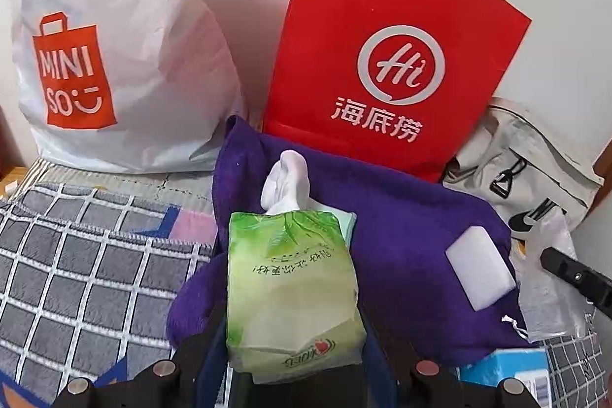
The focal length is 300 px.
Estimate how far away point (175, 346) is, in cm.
18.9
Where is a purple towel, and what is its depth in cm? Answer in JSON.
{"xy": [403, 231], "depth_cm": 32.3}
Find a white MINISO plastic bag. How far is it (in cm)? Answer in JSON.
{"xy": [118, 39], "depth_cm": 14.2}
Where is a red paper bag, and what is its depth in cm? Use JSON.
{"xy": [389, 54], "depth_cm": 22.9}
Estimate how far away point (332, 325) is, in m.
0.102
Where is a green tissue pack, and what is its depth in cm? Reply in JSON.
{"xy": [292, 286], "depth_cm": 11.2}
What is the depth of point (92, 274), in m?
0.210
